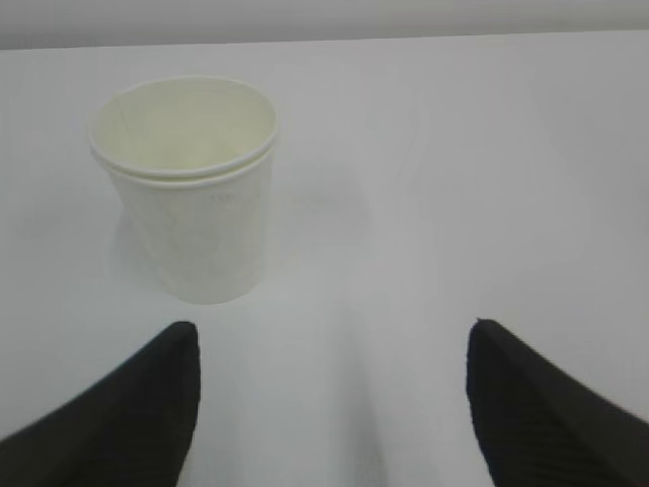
If I'm looking through this camera, how far away is the spot at pixel (304, 333)?
Answer:
Approx. 0.228 m.
Need to know the nearer one: the spot at pixel (120, 175) or the spot at pixel (272, 118).
Answer:
The spot at pixel (120, 175).
How much distance separates the camera from the spot at pixel (393, 431)?
Answer:
Approx. 0.196 m.
